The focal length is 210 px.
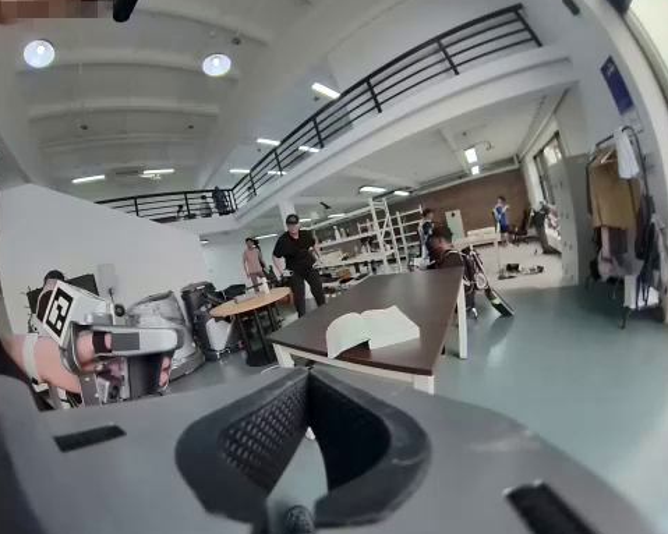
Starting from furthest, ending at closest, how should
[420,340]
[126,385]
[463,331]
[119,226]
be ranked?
[119,226]
[463,331]
[420,340]
[126,385]

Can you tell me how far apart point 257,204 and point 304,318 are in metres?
4.652

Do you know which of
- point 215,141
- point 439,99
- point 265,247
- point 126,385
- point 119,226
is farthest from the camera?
point 265,247

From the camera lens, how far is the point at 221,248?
6.514m

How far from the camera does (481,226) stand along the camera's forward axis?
5.424 meters

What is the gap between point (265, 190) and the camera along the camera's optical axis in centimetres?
463.1

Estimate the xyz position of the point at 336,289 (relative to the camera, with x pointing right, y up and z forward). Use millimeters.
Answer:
(69, -510, 4787)

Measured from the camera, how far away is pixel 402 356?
62.8 cm

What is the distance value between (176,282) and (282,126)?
6084 mm

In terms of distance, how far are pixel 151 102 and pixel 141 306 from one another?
565.6 cm

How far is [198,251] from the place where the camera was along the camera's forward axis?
389.8 cm

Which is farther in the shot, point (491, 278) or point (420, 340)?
point (491, 278)

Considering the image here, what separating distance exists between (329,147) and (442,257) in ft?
8.667

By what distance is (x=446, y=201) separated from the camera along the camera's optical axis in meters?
5.841

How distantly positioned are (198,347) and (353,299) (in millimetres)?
2425

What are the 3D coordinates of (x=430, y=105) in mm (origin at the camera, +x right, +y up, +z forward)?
(1327, 2120, 2290)

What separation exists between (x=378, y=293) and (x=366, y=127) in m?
2.741

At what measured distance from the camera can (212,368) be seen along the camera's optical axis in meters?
2.254

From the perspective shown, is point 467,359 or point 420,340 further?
point 467,359

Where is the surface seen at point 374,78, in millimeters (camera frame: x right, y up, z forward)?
(746, 3070, 2762)

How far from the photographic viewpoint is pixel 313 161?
3.630m

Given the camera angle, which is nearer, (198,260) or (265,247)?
(198,260)

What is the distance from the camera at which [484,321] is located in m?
2.051
